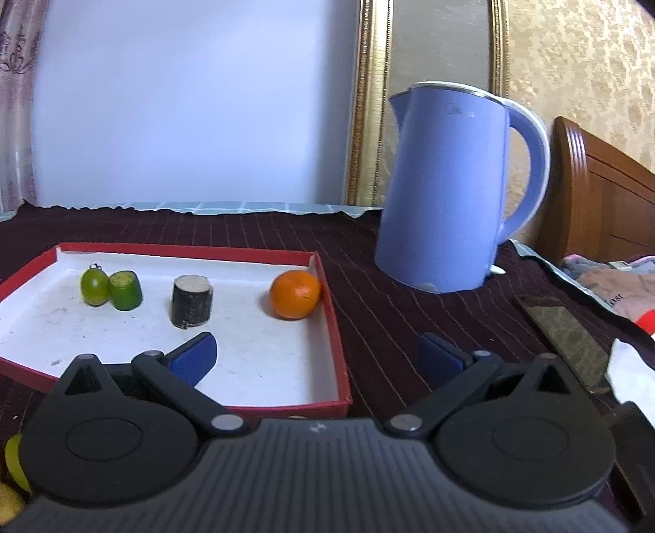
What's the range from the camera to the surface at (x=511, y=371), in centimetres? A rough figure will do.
Approximately 7 cm.
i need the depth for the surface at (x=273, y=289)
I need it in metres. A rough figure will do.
Its depth is about 0.25 m.
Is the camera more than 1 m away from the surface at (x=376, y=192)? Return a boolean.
False
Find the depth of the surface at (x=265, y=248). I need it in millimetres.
The camera is 395 mm from the surface at (x=265, y=248).
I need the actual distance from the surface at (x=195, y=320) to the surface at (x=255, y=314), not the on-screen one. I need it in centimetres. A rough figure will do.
About 5 cm, straight-line.
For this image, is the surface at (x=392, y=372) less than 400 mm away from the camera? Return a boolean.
True
